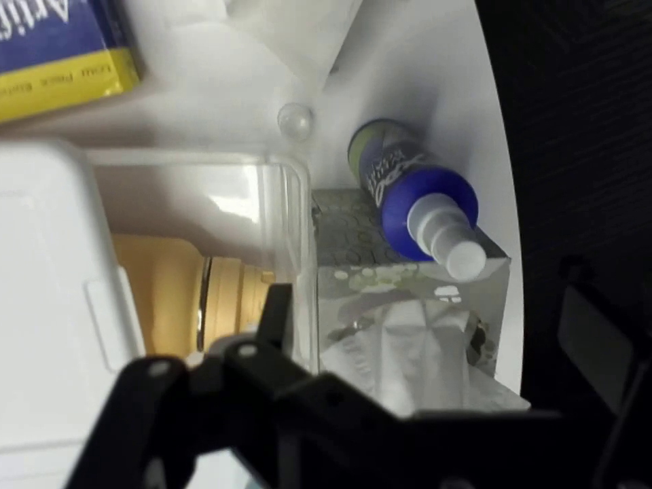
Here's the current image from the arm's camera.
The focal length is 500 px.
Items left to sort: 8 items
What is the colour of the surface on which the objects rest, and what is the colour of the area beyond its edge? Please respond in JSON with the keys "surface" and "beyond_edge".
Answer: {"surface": "white", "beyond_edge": "black"}
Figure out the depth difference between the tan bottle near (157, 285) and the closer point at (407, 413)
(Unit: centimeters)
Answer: 5.8
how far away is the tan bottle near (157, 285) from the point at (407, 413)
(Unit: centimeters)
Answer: 17.3
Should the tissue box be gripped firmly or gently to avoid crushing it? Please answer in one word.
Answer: Gently
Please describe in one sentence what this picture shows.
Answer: The picture shows a white table viewed from above, holding a tissue box, a blue spray bottle, a clear plastic container with a tan object inside, and a blue and yellow box, with part of a black gripper in the foreground.
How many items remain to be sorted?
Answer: 8 items remain.
